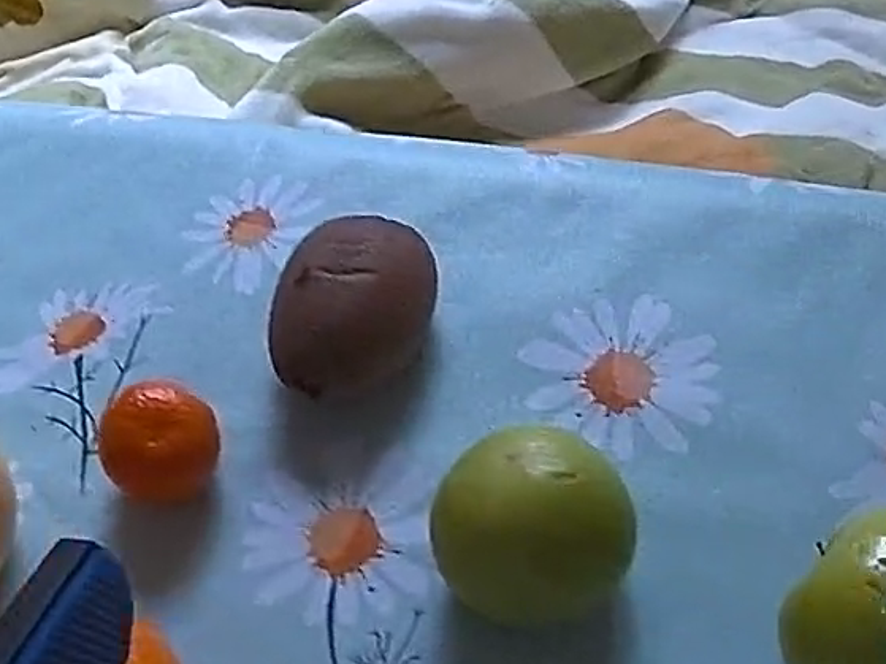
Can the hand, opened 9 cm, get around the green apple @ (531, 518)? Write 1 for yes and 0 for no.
1

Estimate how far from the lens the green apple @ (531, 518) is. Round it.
In camera coordinates, the green apple @ (531, 518) has a depth of 23 cm.

